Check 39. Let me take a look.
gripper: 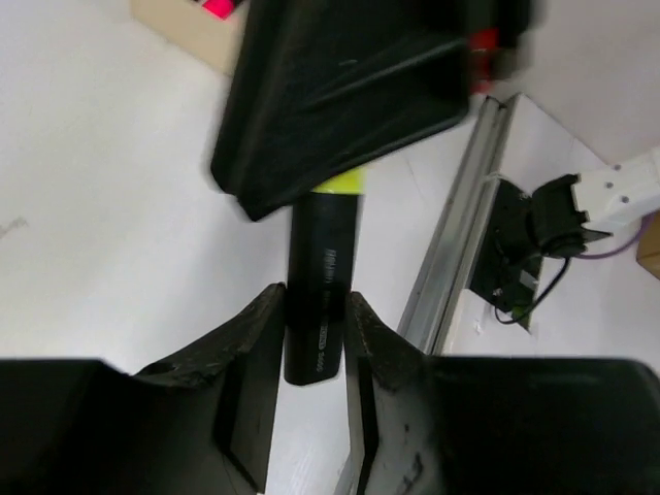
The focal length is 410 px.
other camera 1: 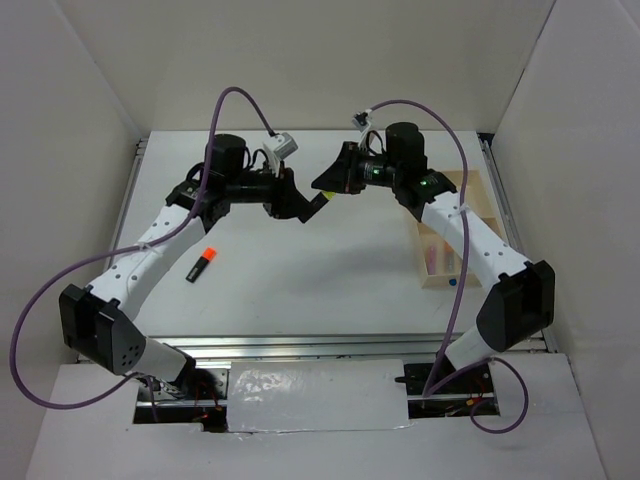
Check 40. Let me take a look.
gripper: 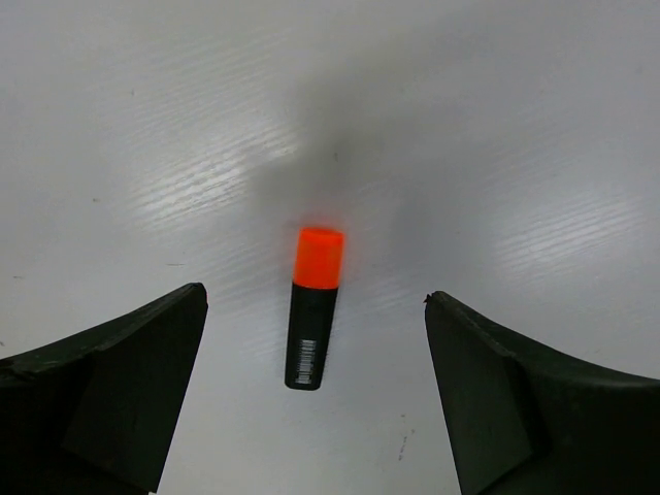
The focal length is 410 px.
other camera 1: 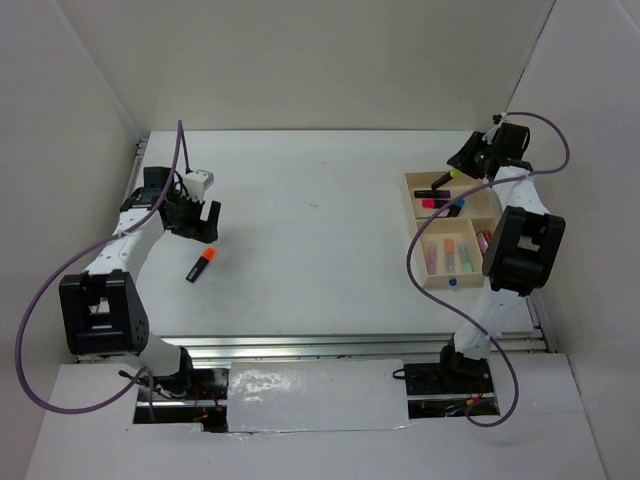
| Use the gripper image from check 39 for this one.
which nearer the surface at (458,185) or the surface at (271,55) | surface at (271,55) |
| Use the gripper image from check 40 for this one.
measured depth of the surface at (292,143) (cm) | 23 |
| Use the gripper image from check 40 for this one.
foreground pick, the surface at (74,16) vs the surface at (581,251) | surface at (74,16) |
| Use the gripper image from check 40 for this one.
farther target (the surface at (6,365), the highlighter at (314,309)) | highlighter at (314,309) |
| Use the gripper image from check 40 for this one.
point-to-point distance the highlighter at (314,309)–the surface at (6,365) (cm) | 17 |
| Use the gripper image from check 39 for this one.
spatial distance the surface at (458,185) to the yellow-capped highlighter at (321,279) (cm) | 50 |
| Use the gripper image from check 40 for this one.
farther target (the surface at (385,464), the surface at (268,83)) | surface at (385,464) |
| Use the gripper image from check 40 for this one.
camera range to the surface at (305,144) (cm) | 23 |
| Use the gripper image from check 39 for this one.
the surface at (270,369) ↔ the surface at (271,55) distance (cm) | 9 |
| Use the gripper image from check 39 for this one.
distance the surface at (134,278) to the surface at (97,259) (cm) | 4 |
